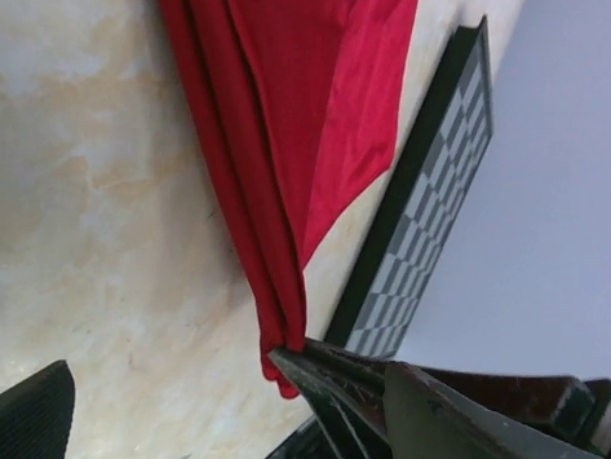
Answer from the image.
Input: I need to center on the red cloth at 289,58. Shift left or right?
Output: Right.
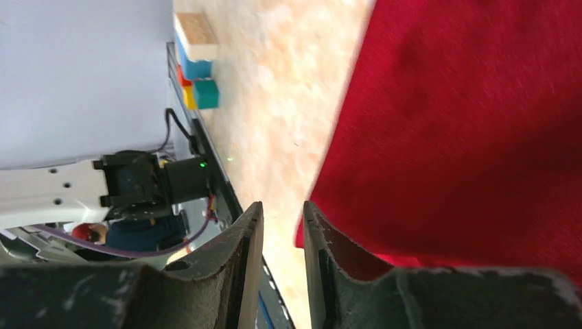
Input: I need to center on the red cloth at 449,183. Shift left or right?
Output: Right.
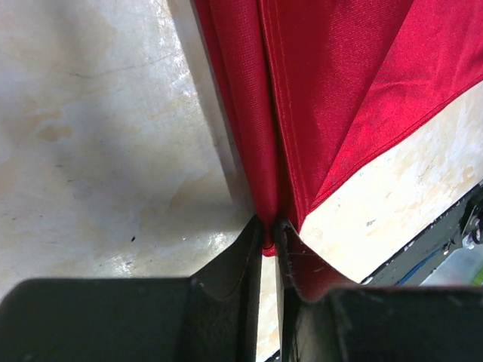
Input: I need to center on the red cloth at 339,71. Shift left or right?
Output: Right.
